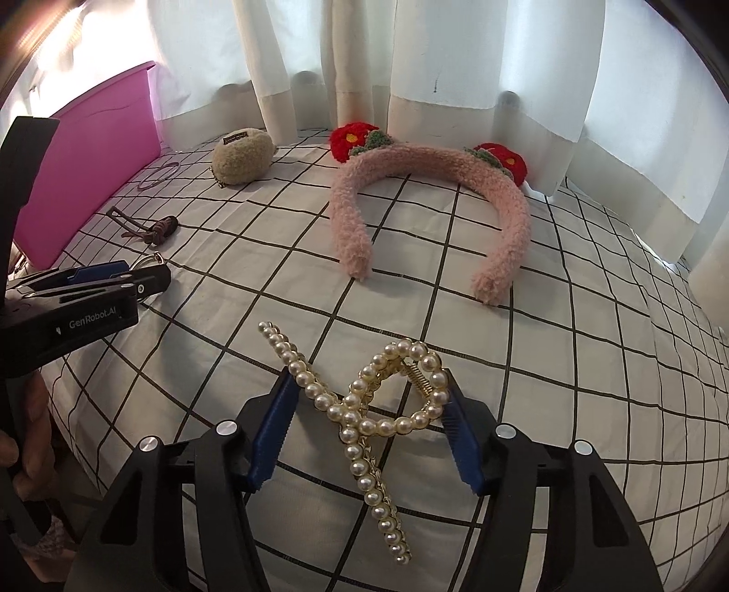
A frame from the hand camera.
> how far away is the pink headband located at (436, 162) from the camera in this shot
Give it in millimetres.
220
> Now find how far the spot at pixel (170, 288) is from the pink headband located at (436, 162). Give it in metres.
0.237
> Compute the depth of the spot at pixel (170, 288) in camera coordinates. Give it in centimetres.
15.9
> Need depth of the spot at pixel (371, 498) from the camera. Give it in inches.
3.1
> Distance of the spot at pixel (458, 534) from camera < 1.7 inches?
no
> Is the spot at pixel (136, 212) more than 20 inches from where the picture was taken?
no
